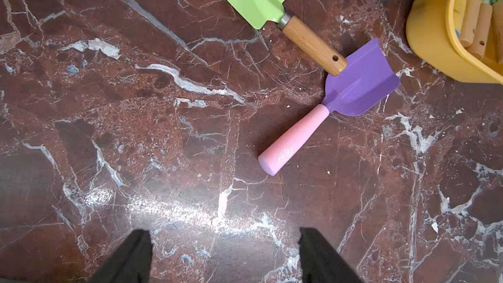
> Which side of the purple shovel seen at <354, 90> is its near side to the gripper, left or right, as the camera sees it?
Left.
> Which side edge, left or right, would the purple shovel seen at <354, 90> leave the frame through if it took the longest horizontal path out?
Left.
> Between the yellow box seen at <434, 45> and the image centre, which has the smaller pixel x-coordinate, the object or the centre?
The centre.
